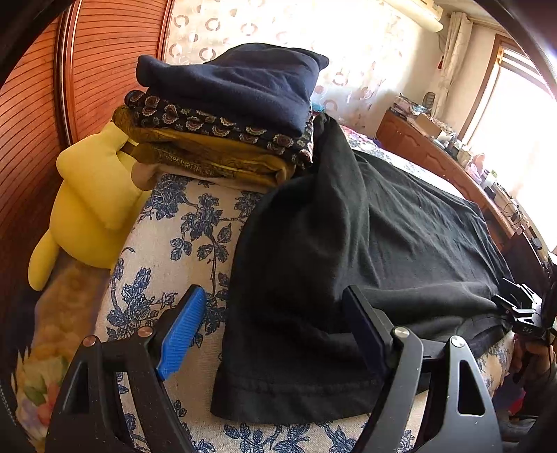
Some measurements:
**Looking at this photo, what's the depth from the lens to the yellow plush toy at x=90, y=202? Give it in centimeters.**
roughly 20.9 cm

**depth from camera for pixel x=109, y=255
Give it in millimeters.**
roughly 248 mm

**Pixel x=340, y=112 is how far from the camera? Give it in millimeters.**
roughly 1774 mm

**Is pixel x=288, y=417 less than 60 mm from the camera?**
no

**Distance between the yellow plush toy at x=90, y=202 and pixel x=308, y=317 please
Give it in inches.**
roughly 11.6 in

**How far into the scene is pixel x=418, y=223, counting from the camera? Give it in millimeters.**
roughly 219 mm

